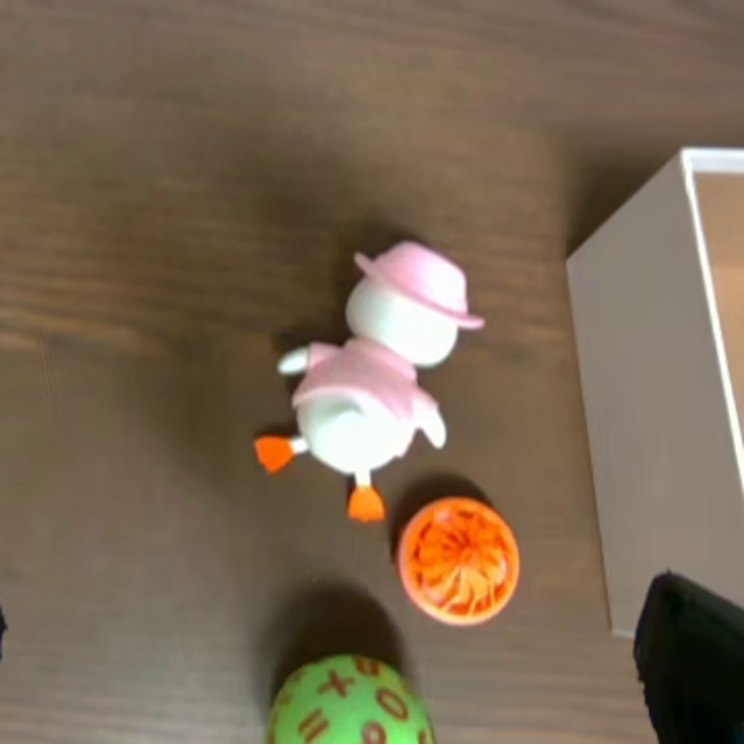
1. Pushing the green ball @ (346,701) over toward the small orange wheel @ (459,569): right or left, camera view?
right
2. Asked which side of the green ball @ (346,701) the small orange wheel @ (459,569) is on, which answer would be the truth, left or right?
right
